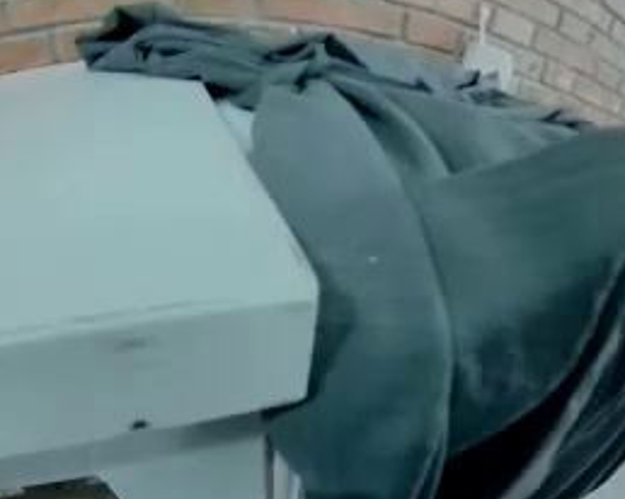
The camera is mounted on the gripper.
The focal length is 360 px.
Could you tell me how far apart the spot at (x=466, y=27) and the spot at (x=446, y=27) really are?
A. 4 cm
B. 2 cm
A

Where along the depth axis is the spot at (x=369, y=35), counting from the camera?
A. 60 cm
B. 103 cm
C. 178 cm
A

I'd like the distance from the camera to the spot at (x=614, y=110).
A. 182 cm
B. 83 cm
B

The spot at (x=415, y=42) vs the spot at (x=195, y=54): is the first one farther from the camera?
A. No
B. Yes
B

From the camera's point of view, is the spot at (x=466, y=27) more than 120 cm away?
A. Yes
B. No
B

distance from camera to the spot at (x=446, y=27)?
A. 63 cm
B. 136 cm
A

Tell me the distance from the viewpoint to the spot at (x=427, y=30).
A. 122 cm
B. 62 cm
B

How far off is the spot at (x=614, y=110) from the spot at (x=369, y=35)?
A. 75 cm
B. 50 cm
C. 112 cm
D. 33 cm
A

